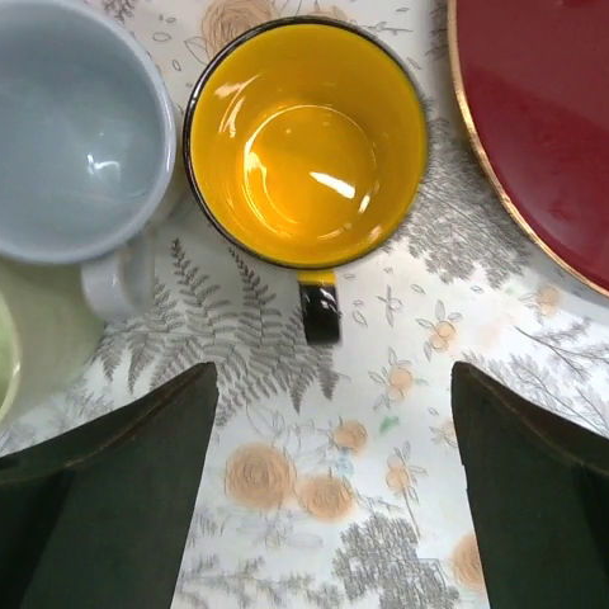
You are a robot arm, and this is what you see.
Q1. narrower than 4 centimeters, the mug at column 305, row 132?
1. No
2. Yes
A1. 1

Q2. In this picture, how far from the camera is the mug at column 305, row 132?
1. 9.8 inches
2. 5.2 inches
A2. 1

